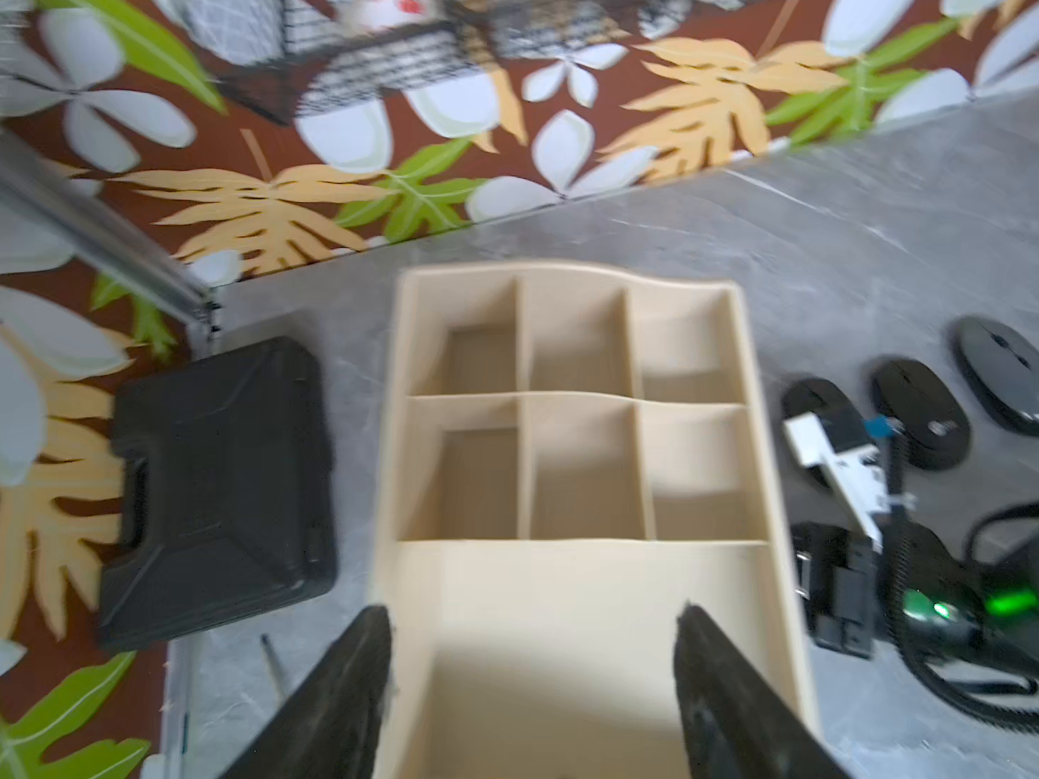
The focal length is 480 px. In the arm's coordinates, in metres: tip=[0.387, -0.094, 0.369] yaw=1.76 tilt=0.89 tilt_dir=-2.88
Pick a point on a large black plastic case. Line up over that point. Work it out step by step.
Large black plastic case: at (219, 436)
Where the gripper would land: (555, 615)
Gap right in the picture: about -0.313 m
Gap up in the picture: about 0.134 m
Picture right, in the arm's axes = (cos(yaw), sin(yaw)) = (cos(1.76), sin(1.76)) = (-0.188, 0.982)
Picture up, in the arm's axes = (-sin(yaw), cos(yaw)) = (-0.982, -0.188)
Move = gap right * picture right + gap up * picture up = -0.313 * (-0.188, 0.982) + 0.134 * (-0.982, -0.188) = (-0.073, -0.333) m
Target = tip + move = (0.387, -0.094) + (-0.073, -0.333) = (0.314, -0.427) m
Distance to move = sqrt((-0.073)^2 + (-0.333)^2) = 0.341 m
Lined up before the move (within 0.02 m)? 0.341 >= 0.02, so no
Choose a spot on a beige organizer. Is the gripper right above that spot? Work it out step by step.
Beige organizer: at (609, 413)
Where the gripper would land: (555, 615)
Gap right in the picture: about 0.029 m
Gap up in the picture: about 0.082 m
Picture right, in the arm's axes = (cos(yaw), sin(yaw)) = (cos(1.76), sin(1.76)) = (-0.188, 0.982)
Picture up, in the arm's axes = (-sin(yaw), cos(yaw)) = (-0.982, -0.188)
Move = gap right * picture right + gap up * picture up = 0.029 * (-0.188, 0.982) + 0.082 * (-0.982, -0.188) = (-0.086, 0.013) m
Target = tip + move = (0.387, -0.094) + (-0.086, 0.013) = (0.301, -0.081) m
Distance to move = sqrt((-0.086)^2 + 0.013^2) = 0.087 m
Lined up (within 0.02 m)? 0.087 >= 0.02, so no
